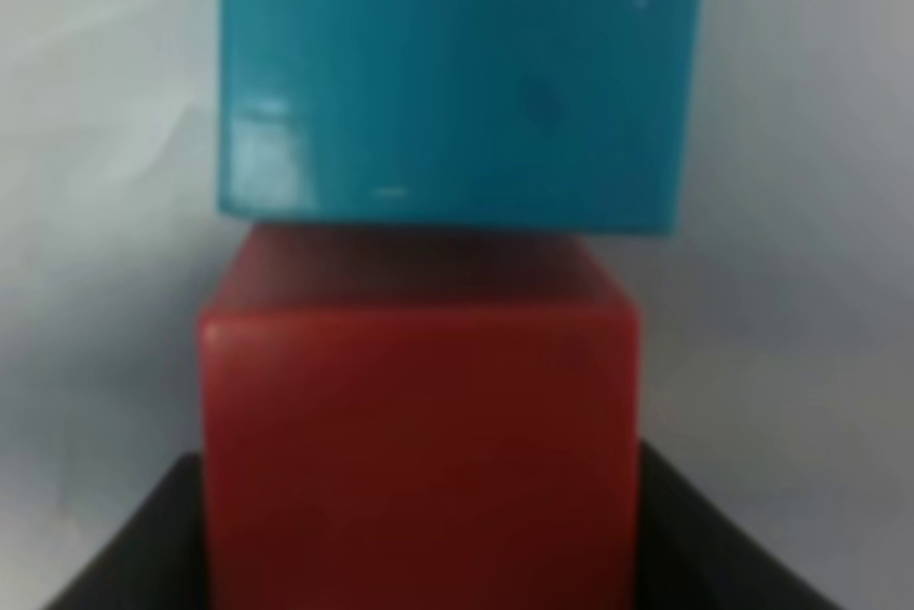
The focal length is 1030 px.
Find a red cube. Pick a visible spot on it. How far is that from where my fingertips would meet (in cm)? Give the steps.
Where the fingertips would meet: pixel (400, 507), depth ≈ 12.0 cm
Red cube: pixel (415, 460), depth ≈ 9.3 cm
Ahead = object depth − fingertip depth = 9.3 − 12.0 = -2.7 cm
Right of the fingertips ≈ 0.0 cm
Down from the fingertips ≈ -1.1 cm
Total distance = √(ahead² + right² + down²) = √((-2.7)² + 0.0² + (-1.1)²) = 2.9 cm
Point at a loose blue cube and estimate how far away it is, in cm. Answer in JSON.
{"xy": [467, 18], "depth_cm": 8.6}
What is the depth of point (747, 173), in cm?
12.2
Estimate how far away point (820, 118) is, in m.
0.120
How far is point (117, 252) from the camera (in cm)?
12.7
